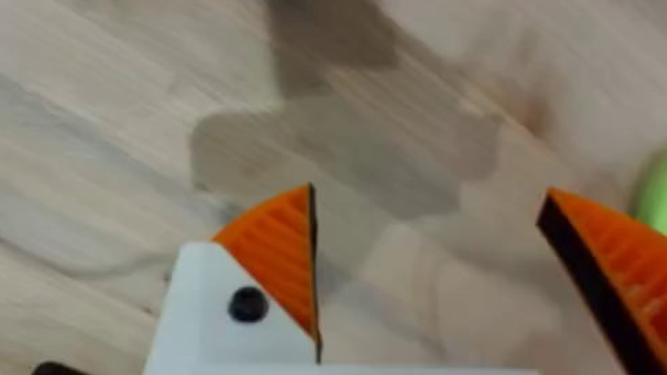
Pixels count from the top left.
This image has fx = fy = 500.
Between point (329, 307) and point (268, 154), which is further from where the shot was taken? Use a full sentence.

Ranking point (268, 154) and point (329, 307) by depth, the farther comes out as point (329, 307).

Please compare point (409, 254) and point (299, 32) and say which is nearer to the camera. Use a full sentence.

Of point (409, 254) and point (299, 32), the one in front from the camera's view is point (299, 32).

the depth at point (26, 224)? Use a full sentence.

Relative to the camera, point (26, 224) sits at a depth of 0.279 metres.

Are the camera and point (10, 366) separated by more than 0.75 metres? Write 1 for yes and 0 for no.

0

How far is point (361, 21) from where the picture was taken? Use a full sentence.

The depth of point (361, 21) is 0.279 metres.

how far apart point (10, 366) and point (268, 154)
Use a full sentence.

The vector from point (10, 366) to point (268, 154) has a length of 0.214 metres.

